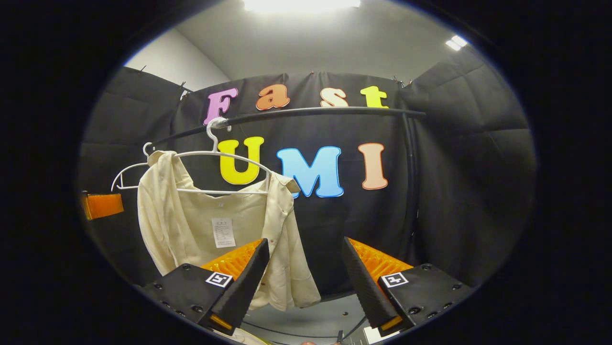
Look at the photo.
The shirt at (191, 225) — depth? 257 millimeters
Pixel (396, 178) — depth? 822 millimeters
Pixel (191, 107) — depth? 857 millimeters
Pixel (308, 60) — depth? 1314 millimeters
